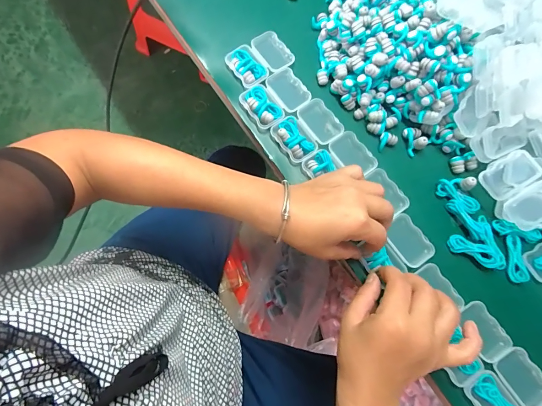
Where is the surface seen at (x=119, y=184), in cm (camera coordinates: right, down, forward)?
(-14.0, -1.7, 27.4)

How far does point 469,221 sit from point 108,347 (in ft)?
1.27

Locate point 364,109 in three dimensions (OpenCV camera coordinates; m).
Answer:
(0.109, -0.112, 0.389)

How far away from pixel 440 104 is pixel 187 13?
33.6cm

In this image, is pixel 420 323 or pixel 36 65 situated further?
pixel 36 65

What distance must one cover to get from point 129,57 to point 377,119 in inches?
47.48

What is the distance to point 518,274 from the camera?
14.56 inches

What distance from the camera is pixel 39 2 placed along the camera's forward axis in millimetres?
1228

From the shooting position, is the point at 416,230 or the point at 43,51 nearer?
the point at 416,230

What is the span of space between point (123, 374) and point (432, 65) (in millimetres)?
417

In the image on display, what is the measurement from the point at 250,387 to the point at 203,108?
1.02 metres

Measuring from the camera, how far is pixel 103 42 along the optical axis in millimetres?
1203

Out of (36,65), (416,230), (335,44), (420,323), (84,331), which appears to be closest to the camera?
(84,331)

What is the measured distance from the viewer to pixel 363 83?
1.240 ft

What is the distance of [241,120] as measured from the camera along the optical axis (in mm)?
385

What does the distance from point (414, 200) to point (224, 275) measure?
0.34 meters

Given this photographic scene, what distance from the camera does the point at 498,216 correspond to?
383 mm

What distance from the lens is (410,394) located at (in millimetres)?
912

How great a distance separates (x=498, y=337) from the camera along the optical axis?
1.160 ft

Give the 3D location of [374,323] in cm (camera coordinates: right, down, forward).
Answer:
(8.8, 10.4, 28.2)

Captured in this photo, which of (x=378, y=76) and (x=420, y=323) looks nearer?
(x=420, y=323)

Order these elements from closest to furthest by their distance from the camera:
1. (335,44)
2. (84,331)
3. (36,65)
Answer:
(84,331) → (335,44) → (36,65)

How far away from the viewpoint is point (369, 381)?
0.28 metres
